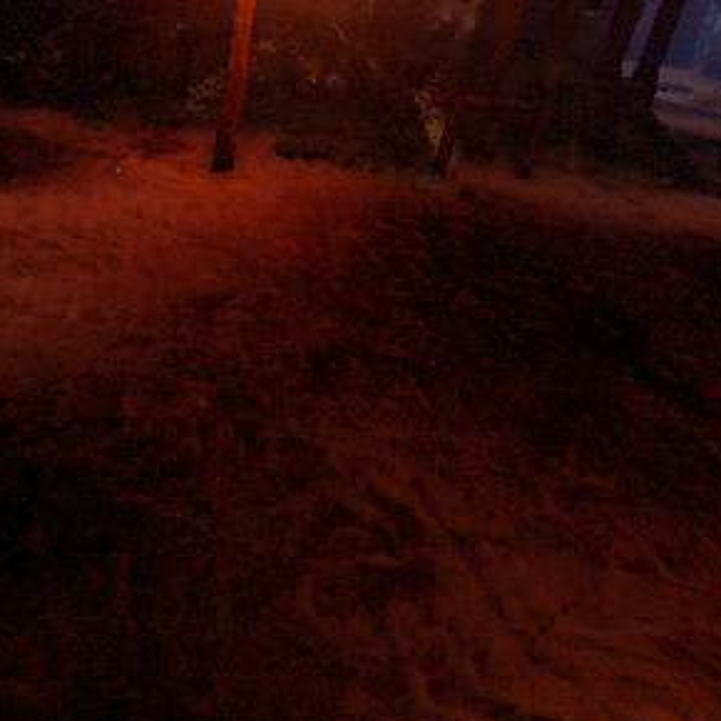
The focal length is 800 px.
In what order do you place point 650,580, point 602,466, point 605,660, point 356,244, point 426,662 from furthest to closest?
point 356,244
point 602,466
point 650,580
point 605,660
point 426,662

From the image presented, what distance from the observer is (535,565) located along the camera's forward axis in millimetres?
3253

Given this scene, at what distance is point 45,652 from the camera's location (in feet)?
7.44

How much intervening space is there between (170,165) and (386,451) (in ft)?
15.9

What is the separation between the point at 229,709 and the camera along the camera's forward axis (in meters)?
2.25

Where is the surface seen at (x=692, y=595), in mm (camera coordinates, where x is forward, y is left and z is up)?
(3339, -1295, -949)

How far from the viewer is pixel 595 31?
743 inches

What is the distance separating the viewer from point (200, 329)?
4.52 m

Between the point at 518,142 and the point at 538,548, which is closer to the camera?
the point at 538,548

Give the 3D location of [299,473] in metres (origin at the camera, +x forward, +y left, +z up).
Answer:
(3.43, 0.28, -0.50)

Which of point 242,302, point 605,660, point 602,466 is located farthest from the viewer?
point 242,302

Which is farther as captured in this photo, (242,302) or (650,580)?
(242,302)

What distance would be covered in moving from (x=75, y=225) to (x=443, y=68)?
7156mm

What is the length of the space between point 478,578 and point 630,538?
849 millimetres

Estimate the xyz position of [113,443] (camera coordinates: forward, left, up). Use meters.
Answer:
(3.31, 1.08, -0.36)

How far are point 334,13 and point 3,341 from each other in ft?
32.4

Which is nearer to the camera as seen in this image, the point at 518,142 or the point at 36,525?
the point at 36,525

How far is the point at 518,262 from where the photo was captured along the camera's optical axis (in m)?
7.08

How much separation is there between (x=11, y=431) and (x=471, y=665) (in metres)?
2.05

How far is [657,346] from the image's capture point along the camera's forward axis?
19.5 ft

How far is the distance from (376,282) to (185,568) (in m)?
3.46

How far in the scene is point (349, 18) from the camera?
41.1 ft

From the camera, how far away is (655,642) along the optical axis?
3.03 meters
